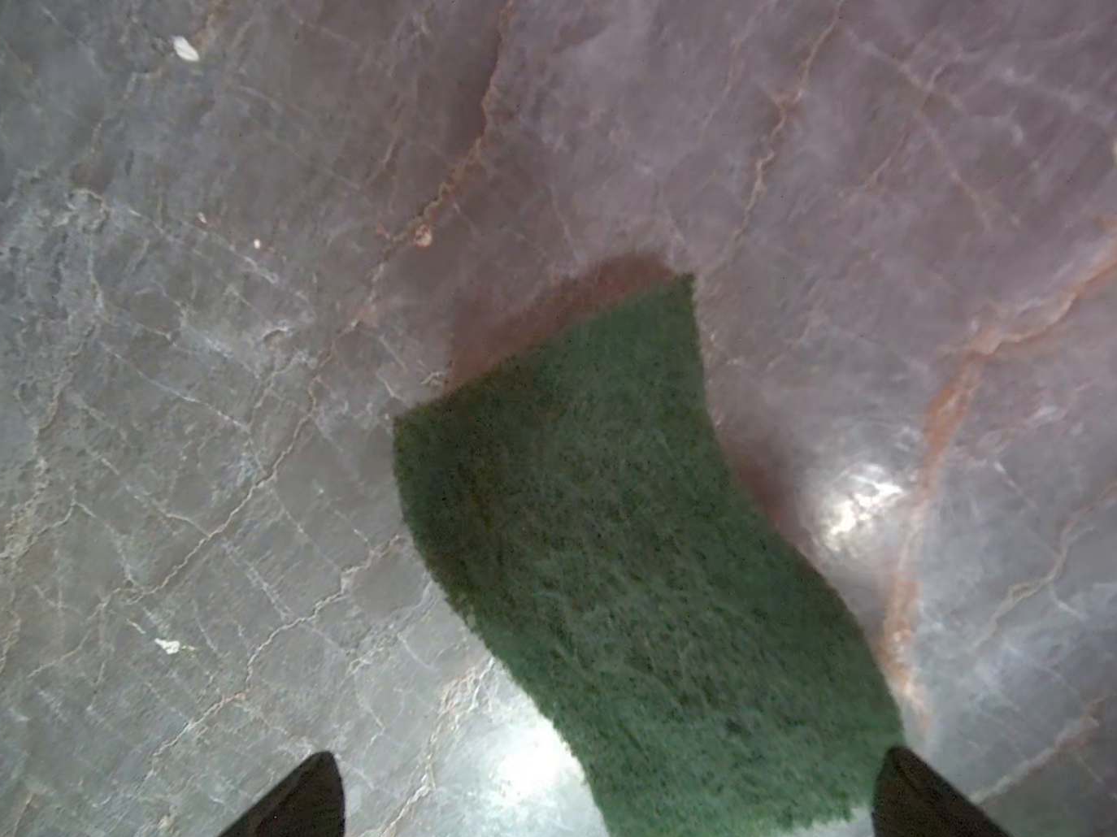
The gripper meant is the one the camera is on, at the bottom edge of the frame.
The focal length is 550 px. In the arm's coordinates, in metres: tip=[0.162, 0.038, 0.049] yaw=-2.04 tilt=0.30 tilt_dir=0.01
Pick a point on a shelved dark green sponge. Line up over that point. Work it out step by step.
Shelved dark green sponge: at (673, 635)
Going straight down, the gripper lands at: (619, 712)
Gap right in the image ≈ 0.011 m
Gap up in the image ≈ 0.018 m
Image right, in the arm's axes = (cos(yaw), sin(yaw)) = (cos(-2.04), sin(-2.04)) = (-0.452, -0.892)
Image up, in the arm's axes = (-sin(yaw), cos(yaw)) = (0.892, -0.452)
Move = gap right · image right + gap up · image up = 0.011 · (-0.452, -0.892) + 0.018 · (0.892, -0.452) = (0.011, -0.018) m
Target = tip + move = (0.162, 0.038) + (0.011, -0.018) = (0.173, 0.020) m
Length of the move = √(0.011² + (-0.018)²) = 0.021 m
Lined up before the move (within 0.02 m)? 0.021 ≥ 0.02, so no
